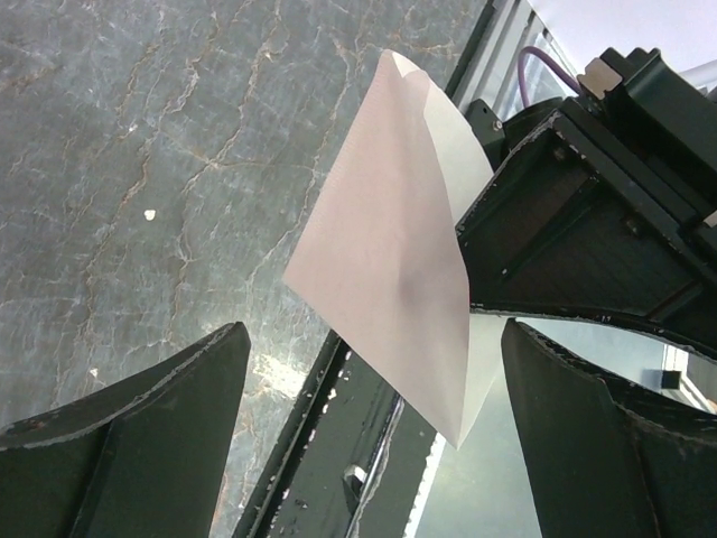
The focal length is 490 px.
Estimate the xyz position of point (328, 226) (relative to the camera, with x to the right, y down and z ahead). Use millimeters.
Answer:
(-11, -16, 186)

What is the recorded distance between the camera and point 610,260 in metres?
0.137

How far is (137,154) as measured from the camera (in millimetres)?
307

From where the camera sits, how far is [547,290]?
149mm

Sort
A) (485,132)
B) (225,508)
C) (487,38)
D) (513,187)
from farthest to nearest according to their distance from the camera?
(487,38), (485,132), (225,508), (513,187)

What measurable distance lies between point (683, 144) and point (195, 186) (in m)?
0.286

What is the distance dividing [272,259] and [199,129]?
0.331ft

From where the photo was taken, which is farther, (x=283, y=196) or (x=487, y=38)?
(x=487, y=38)

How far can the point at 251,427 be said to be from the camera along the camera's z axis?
0.325 m

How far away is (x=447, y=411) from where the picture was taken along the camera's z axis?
0.161 meters

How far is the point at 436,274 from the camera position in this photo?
0.540 feet

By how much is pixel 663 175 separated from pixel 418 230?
75 mm

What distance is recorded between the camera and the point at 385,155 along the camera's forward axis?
0.172m

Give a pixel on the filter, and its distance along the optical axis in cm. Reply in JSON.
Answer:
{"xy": [391, 252], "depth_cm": 17.1}

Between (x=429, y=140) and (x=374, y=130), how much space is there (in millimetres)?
23

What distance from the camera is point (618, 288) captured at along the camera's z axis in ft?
0.444

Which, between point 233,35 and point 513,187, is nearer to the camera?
point 513,187

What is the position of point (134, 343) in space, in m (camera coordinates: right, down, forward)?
(-0.132, 0.044, 0.291)
